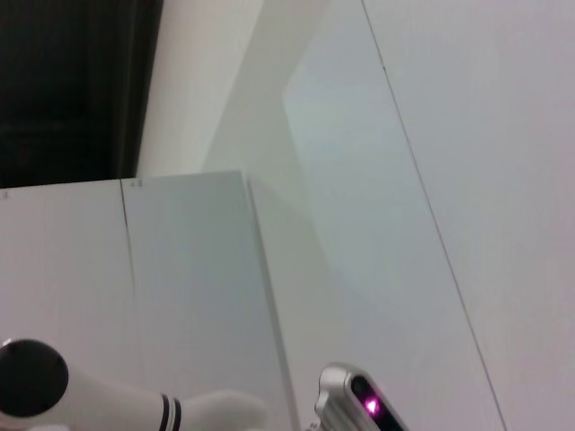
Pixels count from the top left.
The surface at (269, 197) is at a depth of 1518 mm.
The estimated depth of the surface at (414, 356) from the camera is 906 mm.
The distance from the camera to the surface at (1, 404) is 413 mm.
Looking through the camera, the surface at (361, 259) is about 1033 mm away.
Relative to the camera, the surface at (254, 35) sits at a depth of 1534 mm.
The camera is separated from the surface at (38, 48) by 3501 mm.
A string stretched from the surface at (456, 39) to the surface at (254, 35) would measure 880 mm.
